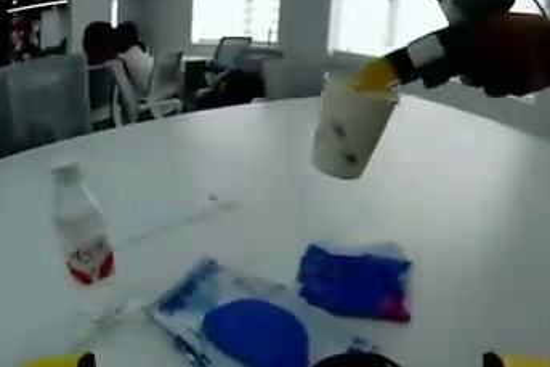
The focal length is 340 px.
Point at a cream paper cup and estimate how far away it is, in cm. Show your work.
Pixel: (351, 129)
Opposite edges: (318, 111), (379, 139)
Apparent size = sqrt((379 - 318)^2 + (139 - 111)^2) = 67 px
True size: about 5.9 cm
Depth = focal length * true size / apparent size = 340 * 5.9 / 67 = 29.9 cm
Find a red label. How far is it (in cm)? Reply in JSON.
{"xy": [90, 258], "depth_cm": 25.6}
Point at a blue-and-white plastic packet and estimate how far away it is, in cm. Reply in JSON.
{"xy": [238, 330], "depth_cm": 30.4}
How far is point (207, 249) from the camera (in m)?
0.434
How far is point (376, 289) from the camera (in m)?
0.369
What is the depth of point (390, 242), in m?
0.476
